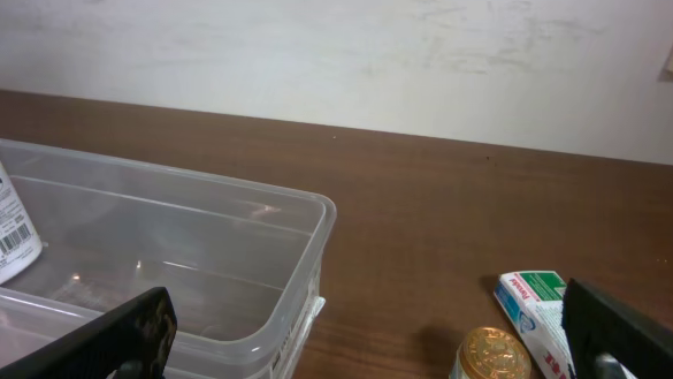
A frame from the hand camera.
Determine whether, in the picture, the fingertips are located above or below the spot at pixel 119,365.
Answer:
above
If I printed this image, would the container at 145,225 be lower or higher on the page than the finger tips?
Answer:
higher
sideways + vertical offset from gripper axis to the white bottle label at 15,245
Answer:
left 28.6 centimetres, down 11.6 centimetres
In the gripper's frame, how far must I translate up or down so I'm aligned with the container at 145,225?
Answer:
down 10.5 centimetres
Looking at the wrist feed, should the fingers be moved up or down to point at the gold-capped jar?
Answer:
down
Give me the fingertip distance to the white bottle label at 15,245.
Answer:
35.8 centimetres
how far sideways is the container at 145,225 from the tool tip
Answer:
left 18.1 centimetres
